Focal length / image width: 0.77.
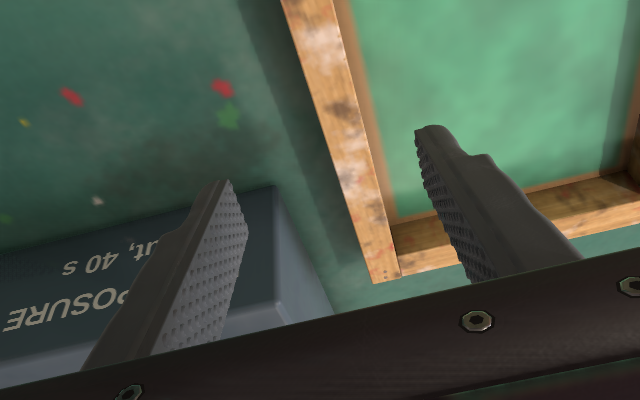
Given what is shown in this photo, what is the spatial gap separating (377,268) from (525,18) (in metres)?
0.187

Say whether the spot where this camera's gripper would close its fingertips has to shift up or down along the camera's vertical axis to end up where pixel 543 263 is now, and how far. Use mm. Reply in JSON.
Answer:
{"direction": "down", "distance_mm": 18}

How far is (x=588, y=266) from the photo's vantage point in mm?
70

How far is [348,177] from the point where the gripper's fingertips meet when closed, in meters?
0.112

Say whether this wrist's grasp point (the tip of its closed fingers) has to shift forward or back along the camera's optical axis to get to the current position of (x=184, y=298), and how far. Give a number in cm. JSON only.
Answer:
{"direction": "back", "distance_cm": 6.5}

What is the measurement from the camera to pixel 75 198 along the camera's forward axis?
0.333 metres

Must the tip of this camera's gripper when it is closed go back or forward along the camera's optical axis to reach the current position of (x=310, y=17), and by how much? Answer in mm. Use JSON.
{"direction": "forward", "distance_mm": 42}

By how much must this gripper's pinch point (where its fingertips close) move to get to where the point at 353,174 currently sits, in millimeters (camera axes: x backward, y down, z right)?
(-110, -9, 17)

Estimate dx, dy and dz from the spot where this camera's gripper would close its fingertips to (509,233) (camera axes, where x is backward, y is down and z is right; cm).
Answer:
(8.4, 1.3, 3.6)

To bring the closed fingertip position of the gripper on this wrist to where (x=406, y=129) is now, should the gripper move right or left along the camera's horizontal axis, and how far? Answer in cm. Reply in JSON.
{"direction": "right", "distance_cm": 5.2}

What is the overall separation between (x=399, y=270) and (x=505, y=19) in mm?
182

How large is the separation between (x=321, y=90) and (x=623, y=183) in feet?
0.765

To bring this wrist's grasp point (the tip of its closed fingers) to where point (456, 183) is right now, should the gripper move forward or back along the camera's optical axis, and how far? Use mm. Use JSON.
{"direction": "back", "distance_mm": 56}

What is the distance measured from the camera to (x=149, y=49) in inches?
10.45

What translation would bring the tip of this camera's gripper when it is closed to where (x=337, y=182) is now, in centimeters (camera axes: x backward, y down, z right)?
(-15.7, -0.6, 0.9)

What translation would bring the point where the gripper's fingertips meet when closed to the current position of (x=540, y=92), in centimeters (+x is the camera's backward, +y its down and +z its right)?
(-11.7, -5.9, 13.1)

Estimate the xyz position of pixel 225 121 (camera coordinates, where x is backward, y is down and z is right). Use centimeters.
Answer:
(-30.1, -4.7, -5.7)

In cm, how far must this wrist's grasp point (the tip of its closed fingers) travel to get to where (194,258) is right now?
6.7

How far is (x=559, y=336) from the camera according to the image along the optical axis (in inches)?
2.39

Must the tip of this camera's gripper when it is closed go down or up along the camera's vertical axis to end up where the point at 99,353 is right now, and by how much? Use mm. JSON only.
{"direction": "down", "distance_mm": 38}
